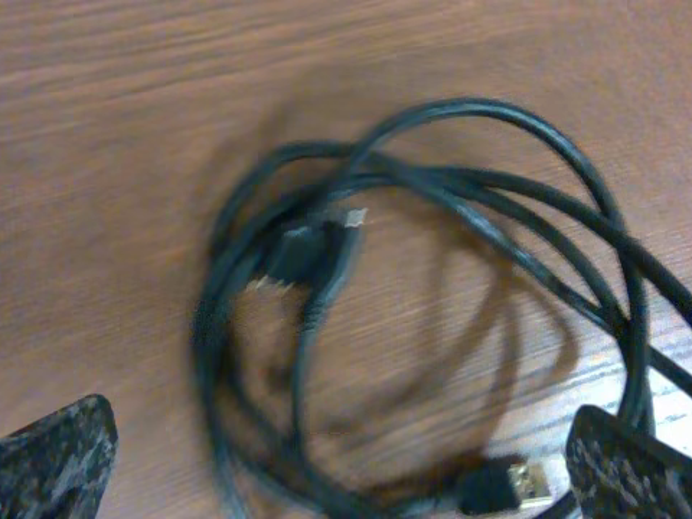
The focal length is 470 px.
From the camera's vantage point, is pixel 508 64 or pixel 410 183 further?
pixel 508 64

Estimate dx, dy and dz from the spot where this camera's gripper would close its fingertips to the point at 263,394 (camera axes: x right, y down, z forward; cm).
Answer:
(-2.9, 1.2, 6.5)

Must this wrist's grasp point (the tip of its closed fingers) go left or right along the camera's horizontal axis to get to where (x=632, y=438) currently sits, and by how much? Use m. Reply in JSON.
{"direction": "right", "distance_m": 0.048}

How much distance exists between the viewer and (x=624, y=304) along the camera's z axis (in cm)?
18.1

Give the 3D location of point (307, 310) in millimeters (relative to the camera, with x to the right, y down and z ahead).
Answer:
(-13, 18, 164)

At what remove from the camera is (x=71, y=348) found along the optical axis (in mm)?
155

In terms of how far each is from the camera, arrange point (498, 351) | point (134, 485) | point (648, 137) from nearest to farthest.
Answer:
point (134, 485) < point (498, 351) < point (648, 137)

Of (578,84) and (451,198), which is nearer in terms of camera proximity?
(451,198)

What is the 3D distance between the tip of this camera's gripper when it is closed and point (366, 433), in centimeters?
7.3

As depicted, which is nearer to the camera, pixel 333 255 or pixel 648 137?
pixel 333 255

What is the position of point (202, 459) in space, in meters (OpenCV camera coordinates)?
(-0.048, 0.066, 0.155)

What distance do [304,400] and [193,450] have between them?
0.040 metres

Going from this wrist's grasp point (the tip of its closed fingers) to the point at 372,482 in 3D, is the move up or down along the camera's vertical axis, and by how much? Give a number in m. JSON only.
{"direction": "down", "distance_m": 0.043}

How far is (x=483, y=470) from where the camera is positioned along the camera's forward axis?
0.531ft

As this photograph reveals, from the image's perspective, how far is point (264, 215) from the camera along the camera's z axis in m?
0.165

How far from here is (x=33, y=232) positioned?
0.519ft

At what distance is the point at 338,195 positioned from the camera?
16.9cm

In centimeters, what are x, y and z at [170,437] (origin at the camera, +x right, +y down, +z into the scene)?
(-5.8, 5.9, 15.5)

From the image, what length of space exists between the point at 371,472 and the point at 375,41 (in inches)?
6.33

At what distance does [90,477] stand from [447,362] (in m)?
0.119

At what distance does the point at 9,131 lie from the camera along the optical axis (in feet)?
0.530

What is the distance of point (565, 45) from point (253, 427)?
19.5 centimetres

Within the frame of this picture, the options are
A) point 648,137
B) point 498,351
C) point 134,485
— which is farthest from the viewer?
point 648,137

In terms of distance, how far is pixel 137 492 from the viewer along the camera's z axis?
151mm

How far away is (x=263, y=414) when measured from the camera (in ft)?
0.521

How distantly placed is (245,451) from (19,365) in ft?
0.258

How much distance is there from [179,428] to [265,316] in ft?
0.152
